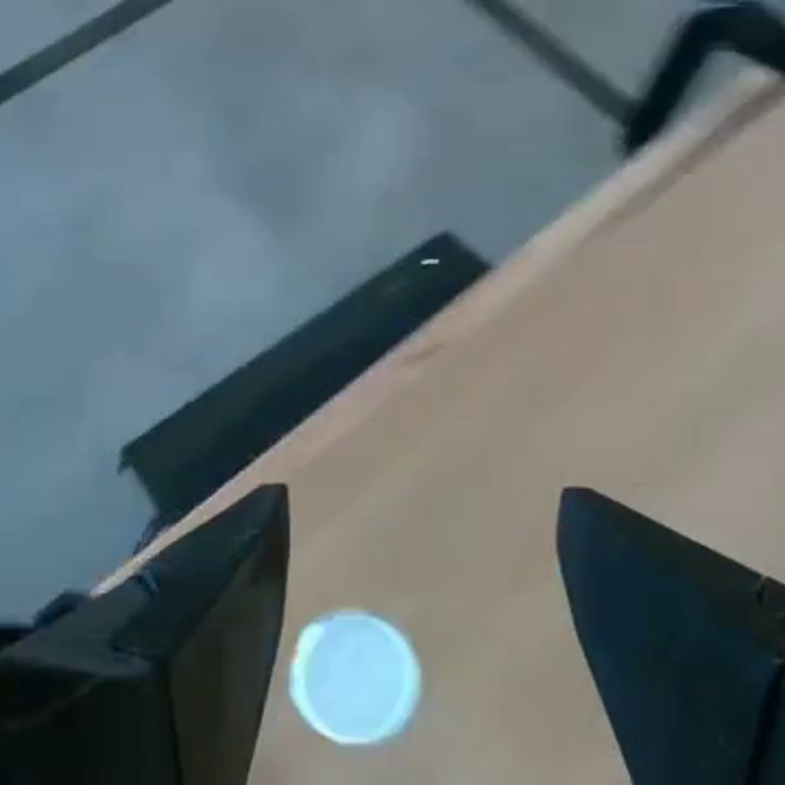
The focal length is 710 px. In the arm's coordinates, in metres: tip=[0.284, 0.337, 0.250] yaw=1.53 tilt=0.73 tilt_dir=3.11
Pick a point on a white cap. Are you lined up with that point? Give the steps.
White cap: pixel (356, 672)
Going straight down, the gripper lands at: (411, 601)
Gap right in the image ≈ -0.014 m
Gap up in the image ≈ -0.022 m
Image right, in the arm's axes = (cos(yaw), sin(yaw)) = (cos(1.53), sin(1.53)) = (0.041, 0.999)
Image up, in the arm's axes = (-sin(yaw), cos(yaw)) = (-0.999, 0.041)
Move = gap right * image right + gap up * image up = -0.014 * (0.041, 0.999) + (-0.022) * (-0.999, 0.041) = (0.021, -0.015) m
New position = tip + move = (0.284, 0.337) + (0.021, -0.015) = (0.305, 0.322) m
Length of the move = sqrt(0.021^2 + (-0.015)^2) = 0.026 m
Lined up (within 0.02 m)? 0.026 >= 0.02, so no
